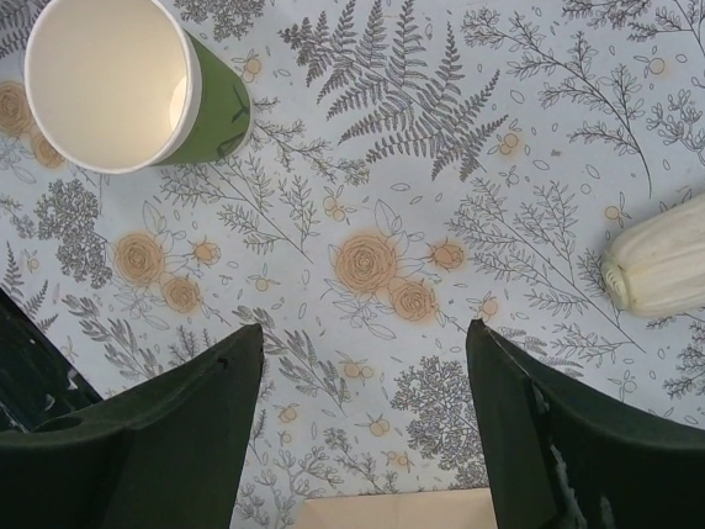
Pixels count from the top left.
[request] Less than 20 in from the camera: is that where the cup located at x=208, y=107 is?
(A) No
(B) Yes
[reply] (B) Yes
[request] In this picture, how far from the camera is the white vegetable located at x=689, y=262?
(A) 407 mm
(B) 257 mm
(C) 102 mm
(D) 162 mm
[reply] (B) 257 mm
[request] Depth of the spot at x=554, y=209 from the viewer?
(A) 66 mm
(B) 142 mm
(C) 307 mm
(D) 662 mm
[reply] (C) 307 mm
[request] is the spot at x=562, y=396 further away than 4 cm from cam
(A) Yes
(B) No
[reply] (A) Yes
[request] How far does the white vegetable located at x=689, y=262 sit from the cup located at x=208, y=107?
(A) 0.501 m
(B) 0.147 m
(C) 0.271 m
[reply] (C) 0.271 m
